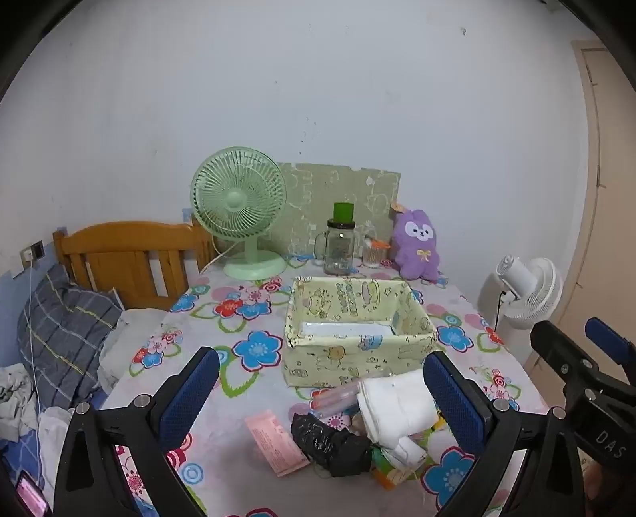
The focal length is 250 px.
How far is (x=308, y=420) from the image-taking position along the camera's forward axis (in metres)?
0.233

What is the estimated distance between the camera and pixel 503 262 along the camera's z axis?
2.281 ft

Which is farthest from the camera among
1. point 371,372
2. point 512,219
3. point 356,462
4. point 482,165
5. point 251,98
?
point 512,219

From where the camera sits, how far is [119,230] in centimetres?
69.1

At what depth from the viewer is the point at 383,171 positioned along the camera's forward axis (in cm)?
69.2

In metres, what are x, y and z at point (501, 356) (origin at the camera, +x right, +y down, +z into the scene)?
(0.357, 0.181, 0.349)

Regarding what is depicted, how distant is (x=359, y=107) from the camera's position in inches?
24.38

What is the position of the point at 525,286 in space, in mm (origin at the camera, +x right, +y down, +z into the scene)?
(719, 80, 624)

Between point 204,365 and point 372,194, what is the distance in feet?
2.317

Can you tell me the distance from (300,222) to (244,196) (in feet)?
0.917

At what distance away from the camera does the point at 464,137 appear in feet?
2.096

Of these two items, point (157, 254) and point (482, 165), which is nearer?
point (482, 165)

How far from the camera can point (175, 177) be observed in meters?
0.672

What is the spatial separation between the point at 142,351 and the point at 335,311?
35.9cm

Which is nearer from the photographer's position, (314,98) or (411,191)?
(314,98)

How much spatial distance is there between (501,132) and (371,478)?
1024mm

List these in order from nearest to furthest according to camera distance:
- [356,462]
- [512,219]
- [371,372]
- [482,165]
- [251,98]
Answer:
[356,462] < [371,372] < [251,98] < [482,165] < [512,219]

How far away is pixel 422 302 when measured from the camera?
0.539m

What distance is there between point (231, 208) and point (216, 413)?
389 millimetres

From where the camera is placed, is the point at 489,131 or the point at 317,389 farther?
the point at 489,131

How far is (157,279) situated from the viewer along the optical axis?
0.788 metres

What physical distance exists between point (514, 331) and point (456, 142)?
0.986 metres

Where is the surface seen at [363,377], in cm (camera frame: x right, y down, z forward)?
(6.1, 15.7, 29.6)
